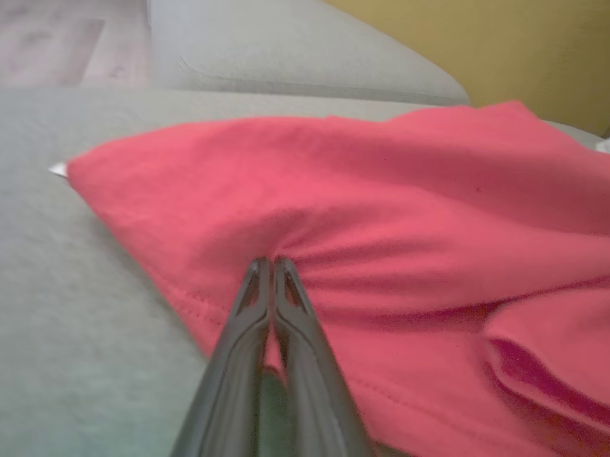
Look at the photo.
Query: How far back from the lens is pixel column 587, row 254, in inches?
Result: 5.2 inches.
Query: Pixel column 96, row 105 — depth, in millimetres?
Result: 196 millimetres.
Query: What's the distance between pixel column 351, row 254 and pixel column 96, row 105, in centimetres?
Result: 19.9 centimetres.
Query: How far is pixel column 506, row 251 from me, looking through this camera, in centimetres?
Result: 12.3 centimetres.
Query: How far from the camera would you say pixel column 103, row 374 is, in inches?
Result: 3.1 inches.
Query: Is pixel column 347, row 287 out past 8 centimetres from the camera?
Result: Yes.
